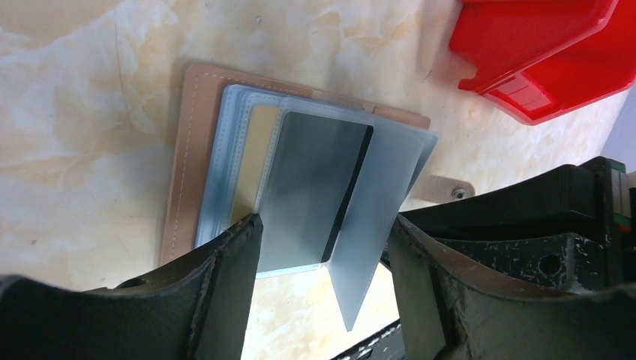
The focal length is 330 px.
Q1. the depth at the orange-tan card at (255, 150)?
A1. Approx. 148 mm

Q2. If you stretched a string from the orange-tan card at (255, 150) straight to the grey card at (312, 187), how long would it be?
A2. Approx. 40 mm

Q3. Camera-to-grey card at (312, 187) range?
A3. Approx. 173 mm

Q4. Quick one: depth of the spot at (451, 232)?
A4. Approx. 154 mm

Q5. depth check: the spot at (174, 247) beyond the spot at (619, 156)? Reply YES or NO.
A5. NO

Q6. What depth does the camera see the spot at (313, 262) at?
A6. Approx. 197 mm

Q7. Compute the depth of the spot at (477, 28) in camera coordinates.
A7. Approx. 193 mm

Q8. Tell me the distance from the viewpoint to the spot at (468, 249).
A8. Approx. 142 mm

